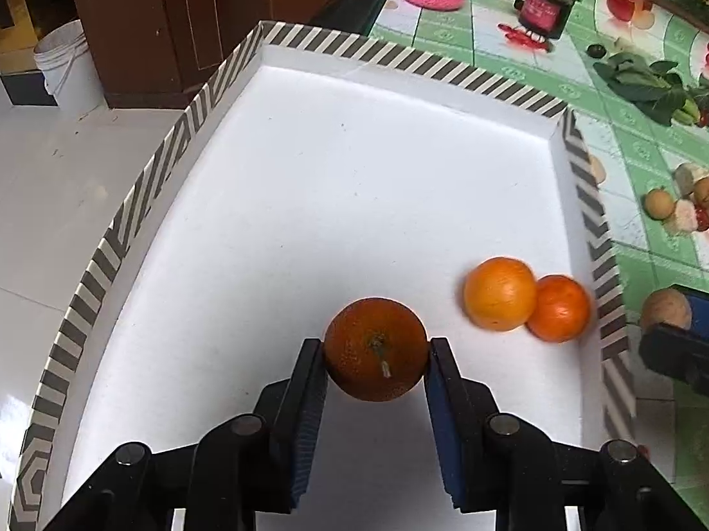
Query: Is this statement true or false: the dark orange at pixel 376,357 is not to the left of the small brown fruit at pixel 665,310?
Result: False
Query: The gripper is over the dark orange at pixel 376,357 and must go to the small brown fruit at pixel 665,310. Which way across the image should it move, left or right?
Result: Right
